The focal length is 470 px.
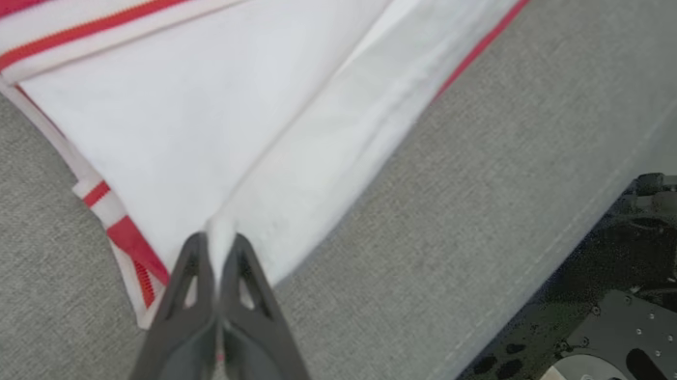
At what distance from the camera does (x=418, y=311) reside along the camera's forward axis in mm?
182

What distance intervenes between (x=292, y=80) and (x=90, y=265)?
91 millimetres

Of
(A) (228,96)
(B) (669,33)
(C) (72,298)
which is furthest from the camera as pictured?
(B) (669,33)

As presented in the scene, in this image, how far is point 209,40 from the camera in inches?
6.08

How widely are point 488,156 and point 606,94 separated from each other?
6.7 centimetres

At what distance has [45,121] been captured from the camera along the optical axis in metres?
0.137

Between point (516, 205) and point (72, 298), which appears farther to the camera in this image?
point (516, 205)

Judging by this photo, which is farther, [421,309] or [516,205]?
[516,205]

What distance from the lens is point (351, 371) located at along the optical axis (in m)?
0.168

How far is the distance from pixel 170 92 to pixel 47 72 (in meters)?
0.039

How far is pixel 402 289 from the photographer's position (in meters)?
0.180

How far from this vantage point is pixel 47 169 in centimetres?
13.8

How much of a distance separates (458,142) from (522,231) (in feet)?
0.144

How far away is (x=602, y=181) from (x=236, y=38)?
160 mm

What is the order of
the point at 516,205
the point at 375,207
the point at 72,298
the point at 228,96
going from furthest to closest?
the point at 516,205 > the point at 375,207 > the point at 228,96 > the point at 72,298

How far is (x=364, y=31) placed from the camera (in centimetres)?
17.5

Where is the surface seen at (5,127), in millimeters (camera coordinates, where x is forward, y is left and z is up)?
(136, 107, 21)

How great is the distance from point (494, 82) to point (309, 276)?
108mm

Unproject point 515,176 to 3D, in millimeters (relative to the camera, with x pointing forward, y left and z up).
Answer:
(204, -67, 5)

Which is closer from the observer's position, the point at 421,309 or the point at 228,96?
the point at 228,96

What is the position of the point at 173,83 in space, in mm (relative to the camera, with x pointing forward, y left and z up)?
(148, 52, 35)

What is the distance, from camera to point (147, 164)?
140mm

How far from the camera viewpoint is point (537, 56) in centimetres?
21.7
